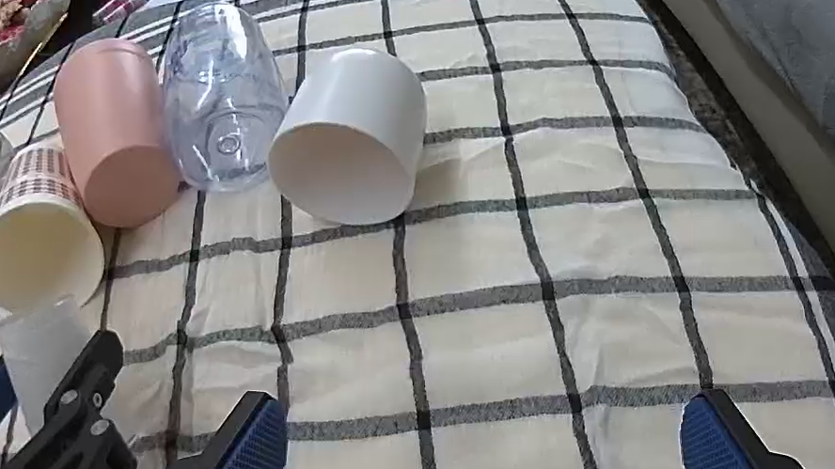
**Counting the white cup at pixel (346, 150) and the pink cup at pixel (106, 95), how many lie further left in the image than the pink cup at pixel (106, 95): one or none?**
none

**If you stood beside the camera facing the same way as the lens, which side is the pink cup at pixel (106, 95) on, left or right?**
left

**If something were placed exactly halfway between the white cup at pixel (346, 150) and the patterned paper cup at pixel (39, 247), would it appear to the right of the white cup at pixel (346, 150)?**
no

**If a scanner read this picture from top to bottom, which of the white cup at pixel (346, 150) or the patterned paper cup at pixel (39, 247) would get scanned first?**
the white cup

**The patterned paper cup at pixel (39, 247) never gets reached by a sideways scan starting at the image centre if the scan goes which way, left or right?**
right

